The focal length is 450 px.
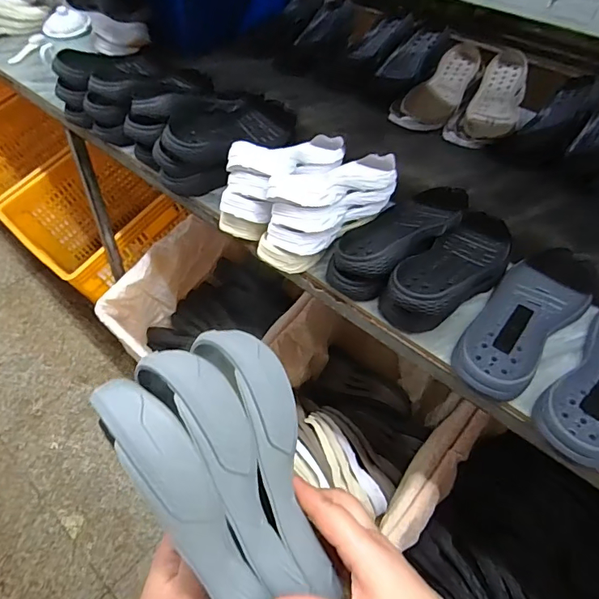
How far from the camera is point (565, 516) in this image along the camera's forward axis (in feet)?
3.49

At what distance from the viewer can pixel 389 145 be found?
102.8cm

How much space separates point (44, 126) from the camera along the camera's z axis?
1987 millimetres

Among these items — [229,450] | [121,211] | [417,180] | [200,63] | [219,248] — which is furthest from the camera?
[121,211]

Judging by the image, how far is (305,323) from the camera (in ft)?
3.66

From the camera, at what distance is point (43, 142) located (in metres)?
2.02

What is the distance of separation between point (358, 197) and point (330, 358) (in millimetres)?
716

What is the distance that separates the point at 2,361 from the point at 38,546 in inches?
27.87

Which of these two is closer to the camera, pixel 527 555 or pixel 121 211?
pixel 527 555

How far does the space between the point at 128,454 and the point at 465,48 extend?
1.20 meters

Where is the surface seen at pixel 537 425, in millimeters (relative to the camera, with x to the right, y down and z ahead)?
(273, 144, 520)

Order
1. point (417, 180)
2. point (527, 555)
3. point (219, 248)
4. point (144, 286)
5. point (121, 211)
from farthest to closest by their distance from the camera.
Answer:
point (121, 211) → point (219, 248) → point (144, 286) → point (527, 555) → point (417, 180)

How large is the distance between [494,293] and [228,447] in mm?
525

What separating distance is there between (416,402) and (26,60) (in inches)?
53.08

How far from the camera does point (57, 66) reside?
2.887 ft

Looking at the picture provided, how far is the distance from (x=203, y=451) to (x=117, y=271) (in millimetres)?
1229

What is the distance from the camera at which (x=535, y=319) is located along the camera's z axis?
24.87 inches

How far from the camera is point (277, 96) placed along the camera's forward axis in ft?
3.70

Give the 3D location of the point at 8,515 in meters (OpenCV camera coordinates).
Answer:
(-0.838, 0.621, 1.307)

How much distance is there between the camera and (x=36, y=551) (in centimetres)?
124.1

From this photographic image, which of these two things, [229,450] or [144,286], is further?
[144,286]

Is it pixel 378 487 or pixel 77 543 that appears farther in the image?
pixel 77 543

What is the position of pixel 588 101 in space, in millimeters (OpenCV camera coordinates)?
(585, -401, 919)
